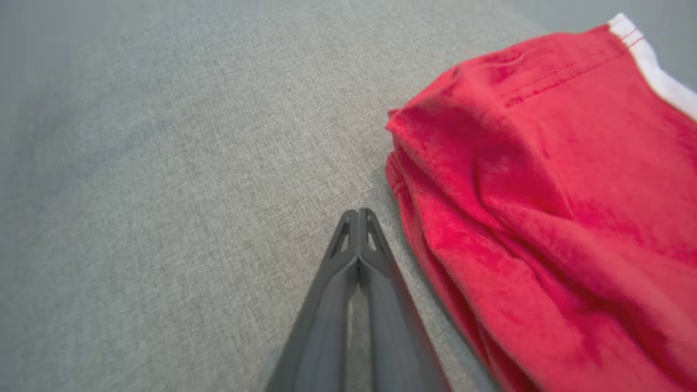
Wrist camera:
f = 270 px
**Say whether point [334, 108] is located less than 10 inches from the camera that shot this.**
Yes.

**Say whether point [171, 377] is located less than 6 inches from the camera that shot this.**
Yes.

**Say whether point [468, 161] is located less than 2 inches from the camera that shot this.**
No.

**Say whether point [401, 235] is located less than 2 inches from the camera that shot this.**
No.

